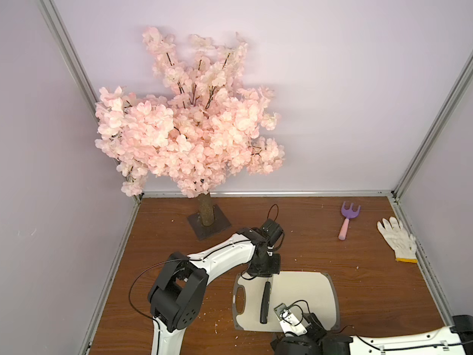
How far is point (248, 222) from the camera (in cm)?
114.1
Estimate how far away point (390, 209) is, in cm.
118.1
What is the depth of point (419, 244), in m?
1.118
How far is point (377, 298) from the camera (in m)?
0.929
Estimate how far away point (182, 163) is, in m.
0.742
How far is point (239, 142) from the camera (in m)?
0.709
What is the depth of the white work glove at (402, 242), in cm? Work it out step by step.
Real size ≈ 19.6 cm
Opposite edges: (389, 221), (414, 263)
Apparent size = sqrt((414 - 389)^2 + (263 - 221)^2) = 49 px
Focal length ≈ 270 px
Depth = focal length * real size / apparent size = 270 * 19.6 / 49 = 108.0 cm
